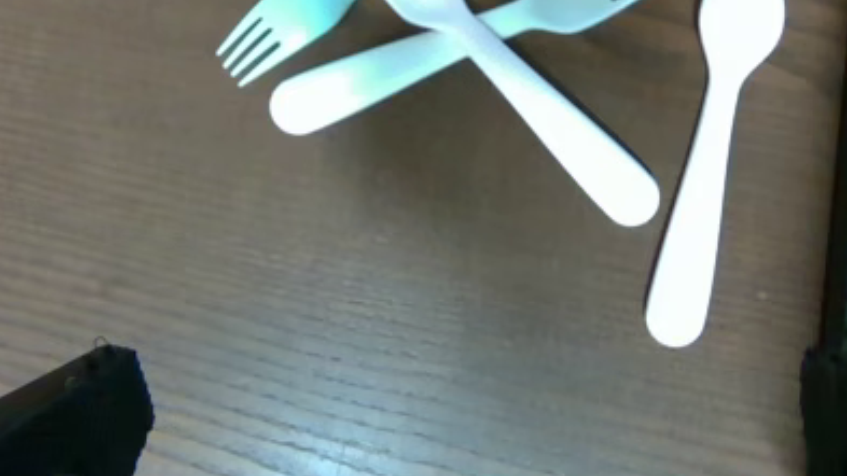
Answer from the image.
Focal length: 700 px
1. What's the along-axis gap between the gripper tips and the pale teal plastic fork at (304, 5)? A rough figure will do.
around 192mm
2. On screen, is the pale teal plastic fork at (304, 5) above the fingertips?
yes
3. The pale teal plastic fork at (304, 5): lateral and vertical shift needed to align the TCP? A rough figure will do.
61mm left, then 0mm up
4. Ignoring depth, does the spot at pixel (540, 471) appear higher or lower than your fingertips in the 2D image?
lower
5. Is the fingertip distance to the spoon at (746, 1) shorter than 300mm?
yes
